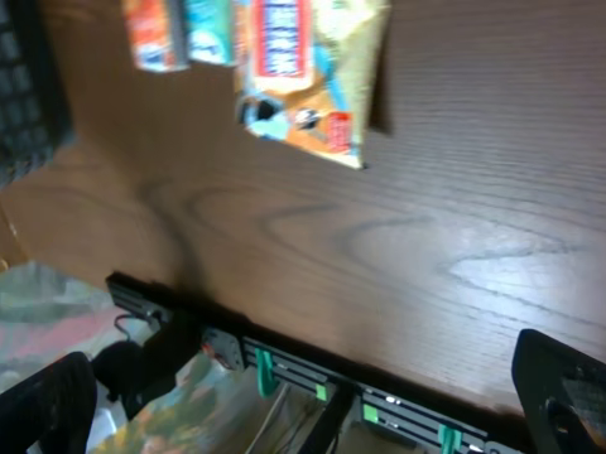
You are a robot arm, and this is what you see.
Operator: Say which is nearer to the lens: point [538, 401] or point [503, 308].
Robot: point [538, 401]
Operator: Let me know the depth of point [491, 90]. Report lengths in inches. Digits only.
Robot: 10.8
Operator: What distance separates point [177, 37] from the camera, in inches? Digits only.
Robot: 14.5
